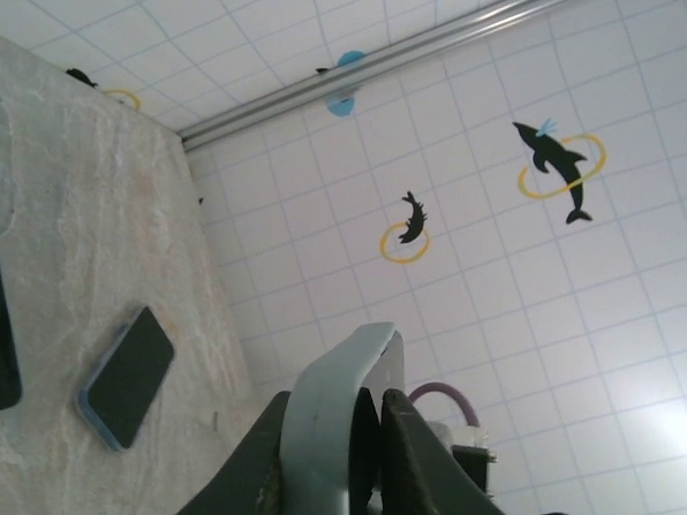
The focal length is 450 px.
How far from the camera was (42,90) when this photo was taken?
446 millimetres

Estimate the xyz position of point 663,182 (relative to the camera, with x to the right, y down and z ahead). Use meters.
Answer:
(0.481, -0.113, 0.684)

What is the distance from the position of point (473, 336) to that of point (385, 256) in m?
0.19

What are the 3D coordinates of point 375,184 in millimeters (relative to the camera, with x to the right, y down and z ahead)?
(52, -120, 752)

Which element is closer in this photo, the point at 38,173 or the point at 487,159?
the point at 38,173

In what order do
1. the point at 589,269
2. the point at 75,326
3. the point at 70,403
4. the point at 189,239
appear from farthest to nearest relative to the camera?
the point at 589,269 > the point at 189,239 > the point at 75,326 > the point at 70,403

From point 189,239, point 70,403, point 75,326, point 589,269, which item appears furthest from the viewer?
point 589,269

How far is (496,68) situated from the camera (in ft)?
2.37

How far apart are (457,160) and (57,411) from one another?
62.6 centimetres

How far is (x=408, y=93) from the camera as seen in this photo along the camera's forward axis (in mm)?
743

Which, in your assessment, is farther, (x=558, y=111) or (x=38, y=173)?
(x=558, y=111)

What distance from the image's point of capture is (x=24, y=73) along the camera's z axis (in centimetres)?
43.0

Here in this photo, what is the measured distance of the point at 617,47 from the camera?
0.69m

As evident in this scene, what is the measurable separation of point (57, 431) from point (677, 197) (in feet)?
2.72

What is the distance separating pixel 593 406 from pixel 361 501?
2.465 ft

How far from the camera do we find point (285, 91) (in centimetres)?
74.6

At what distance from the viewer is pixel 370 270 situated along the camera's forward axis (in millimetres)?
753

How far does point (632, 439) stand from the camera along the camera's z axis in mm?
690

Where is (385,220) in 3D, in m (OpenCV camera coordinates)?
(0.069, -0.061, 0.749)

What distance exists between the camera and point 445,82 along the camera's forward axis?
0.73 m

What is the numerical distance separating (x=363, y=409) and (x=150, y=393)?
426 mm

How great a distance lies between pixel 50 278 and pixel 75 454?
0.15 meters

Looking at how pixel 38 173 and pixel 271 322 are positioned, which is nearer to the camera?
pixel 38 173
